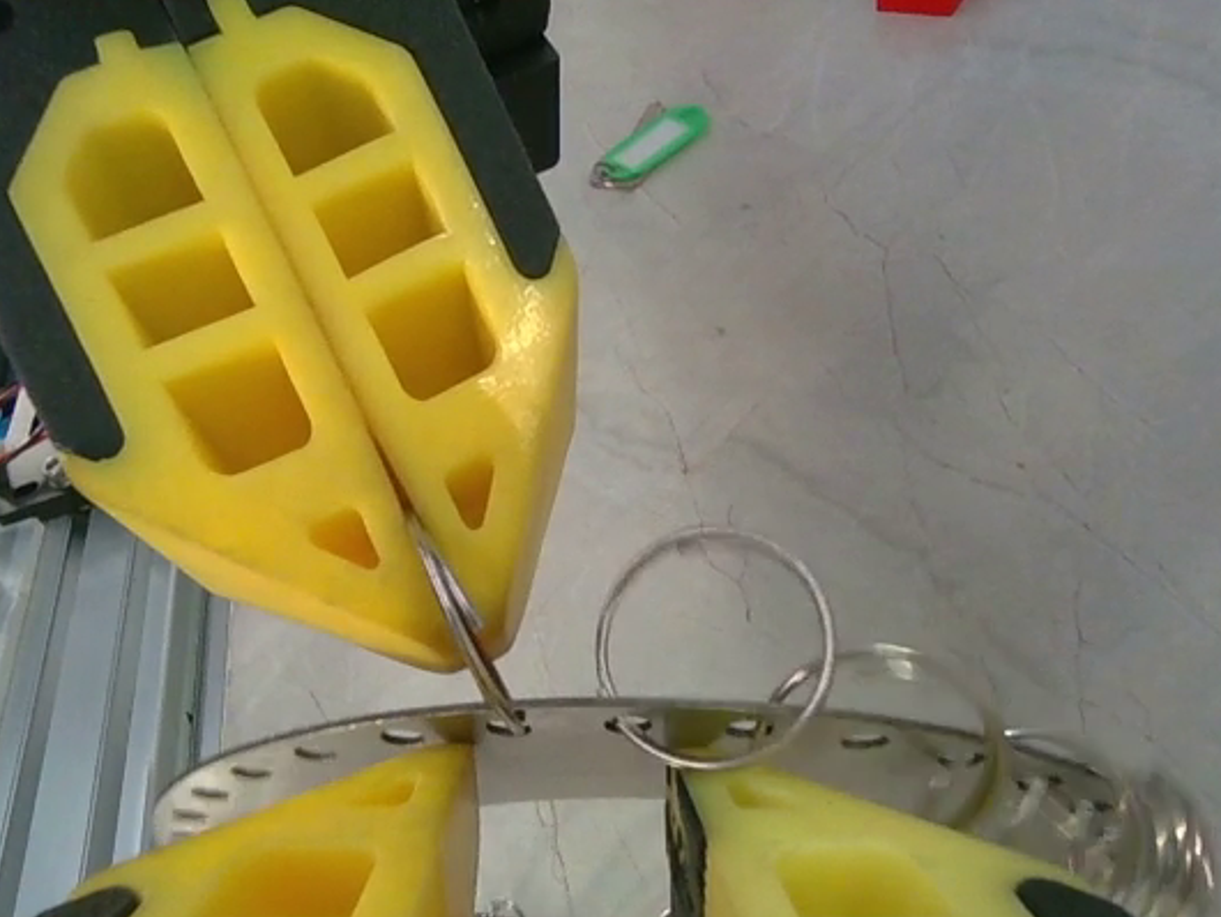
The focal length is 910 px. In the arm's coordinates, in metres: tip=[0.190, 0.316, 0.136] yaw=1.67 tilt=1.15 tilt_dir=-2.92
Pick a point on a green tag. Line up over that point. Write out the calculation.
Green tag: pixel (657, 139)
Where the gripper would land: (572, 793)
Error right in the picture ≈ 0.007 m
Error up in the picture ≈ 0.294 m
Picture right, in the arm's axes = (cos(yaw), sin(yaw)) = (cos(1.67), sin(1.67)) = (-0.099, 0.995)
Picture up, in the arm's axes = (-sin(yaw), cos(yaw)) = (-0.995, -0.099)
Move = error right × picture right + error up × picture up = 0.007 × (-0.099, 0.995) + 0.294 × (-0.995, -0.099) = (-0.293, -0.022) m
Goal = tip + move = (0.190, 0.316) + (-0.293, -0.022) = (-0.103, 0.294) m
Distance to move = √((-0.293)² + (-0.022)²) = 0.294 m
Lined up before moving (within 0.02 m)? 0.294 ≥ 0.02, so no
